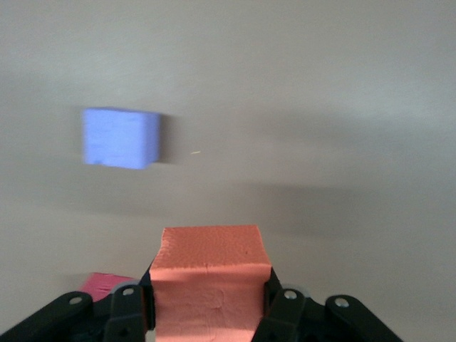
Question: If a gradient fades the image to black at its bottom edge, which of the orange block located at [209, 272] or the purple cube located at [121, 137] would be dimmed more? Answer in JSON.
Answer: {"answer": "the orange block"}

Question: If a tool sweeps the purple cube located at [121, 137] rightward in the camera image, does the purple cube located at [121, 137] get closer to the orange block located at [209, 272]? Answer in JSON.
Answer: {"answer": "yes"}

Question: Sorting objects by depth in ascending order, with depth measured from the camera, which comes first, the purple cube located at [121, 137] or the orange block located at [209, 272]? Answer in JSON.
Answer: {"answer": "the orange block"}

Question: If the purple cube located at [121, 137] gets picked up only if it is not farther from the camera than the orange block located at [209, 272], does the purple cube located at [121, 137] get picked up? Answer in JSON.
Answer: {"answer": "no"}

